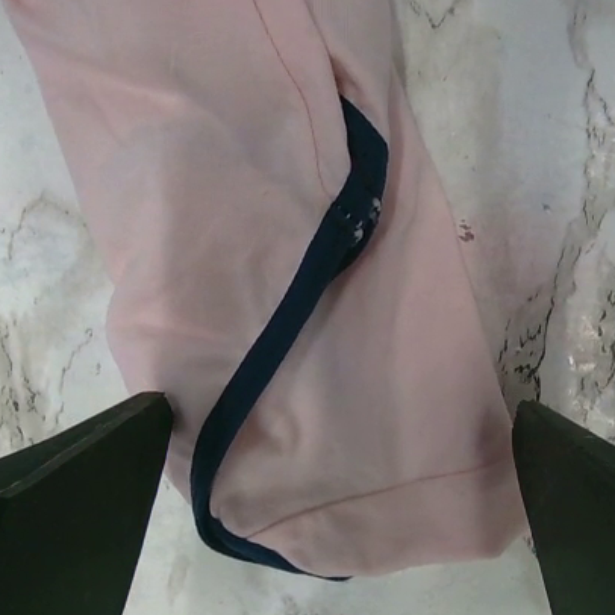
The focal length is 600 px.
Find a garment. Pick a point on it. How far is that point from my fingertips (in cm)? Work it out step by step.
Where the fingertips would meet: pixel (334, 416), depth ~ 14.9 cm
Garment: pixel (262, 202), depth ~ 13.8 cm
Forward = object depth - fingertip depth = 13.8 - 14.9 = -1.1 cm
Right of the fingertips ~ -1.6 cm
Down from the fingertips ~ -5.1 cm
Distance = sqrt(forward**2 + right**2 + down**2) = sqrt((-1.1)**2 + (-1.6)**2 + (-5.1)**2) = 5.5 cm
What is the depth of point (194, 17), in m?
0.129
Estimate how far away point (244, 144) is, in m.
0.135
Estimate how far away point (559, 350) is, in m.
0.159
